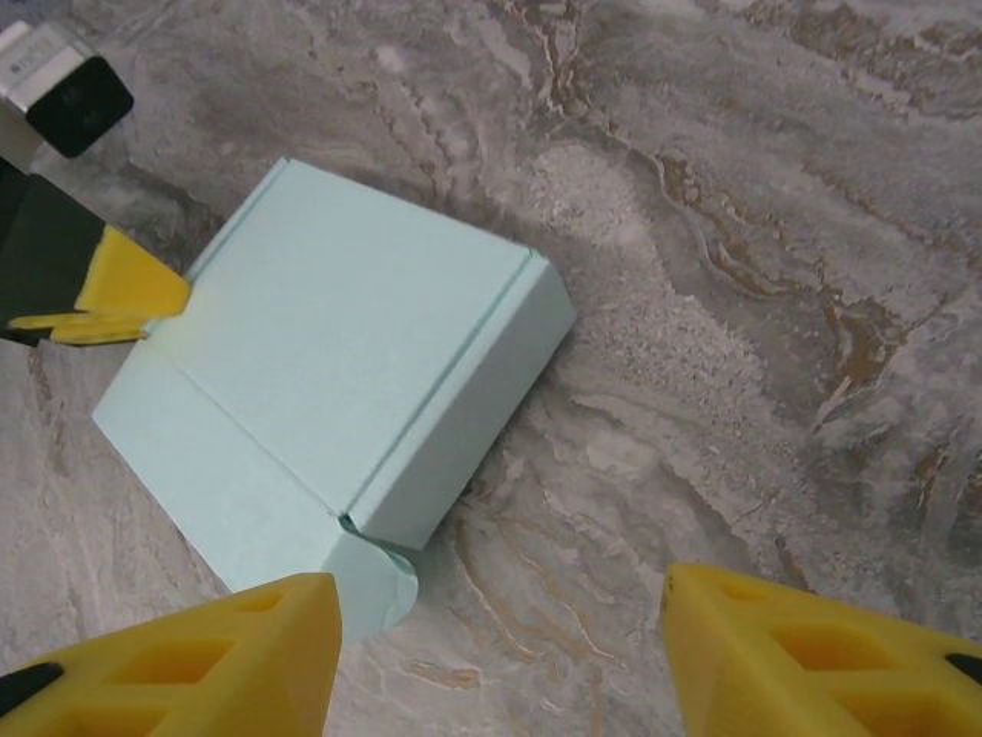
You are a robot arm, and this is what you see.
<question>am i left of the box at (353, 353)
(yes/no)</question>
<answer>No</answer>
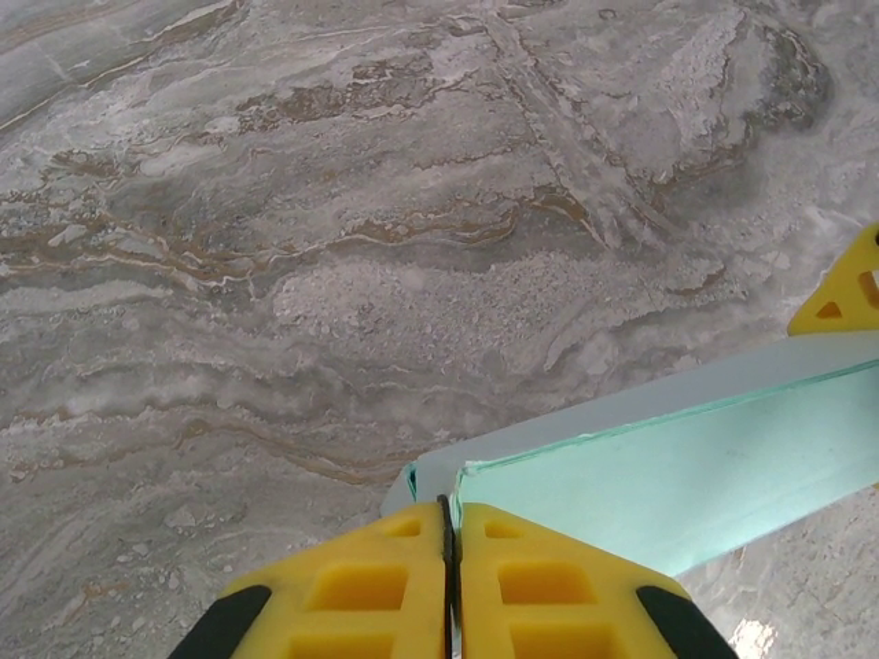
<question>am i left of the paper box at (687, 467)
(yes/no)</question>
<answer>Yes</answer>
